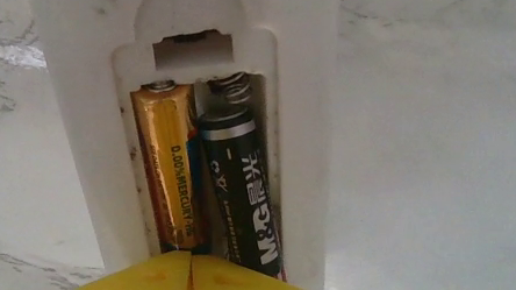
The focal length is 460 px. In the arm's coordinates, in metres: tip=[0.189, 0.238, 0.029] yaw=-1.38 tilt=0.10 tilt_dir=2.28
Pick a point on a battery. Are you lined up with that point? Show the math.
Battery: at (163, 103)
Going straight down, the gripper lands at: (201, 204)
Gap right in the image ~ -0.005 m
Gap up in the image ~ 0.040 m
Image right, in the arm's axes = (cos(yaw), sin(yaw)) = (cos(-1.38), sin(-1.38)) = (0.190, -0.982)
Image up, in the arm's axes = (-sin(yaw), cos(yaw)) = (0.982, 0.190)
Move = gap right * image right + gap up * image up = -0.005 * (0.190, -0.982) + 0.040 * (0.982, 0.190) = (0.038, 0.013) m
New position = tip + move = (0.189, 0.238) + (0.038, 0.013) = (0.227, 0.251) m
Distance to move = sqrt(0.038**2 + 0.013**2) = 0.040 m
Lined up (within 0.02 m)? 0.040 >= 0.02, so no
